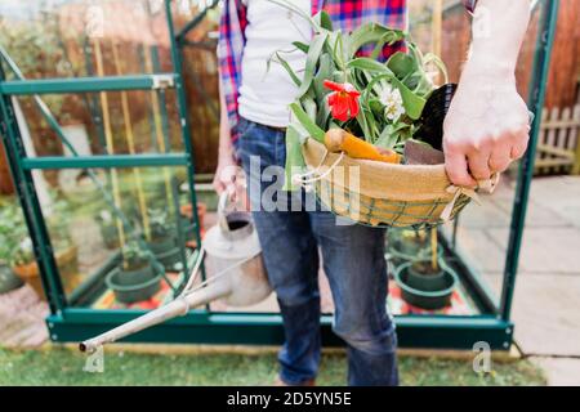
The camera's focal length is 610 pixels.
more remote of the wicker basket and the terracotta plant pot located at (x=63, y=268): the terracotta plant pot
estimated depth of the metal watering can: 1.68 metres
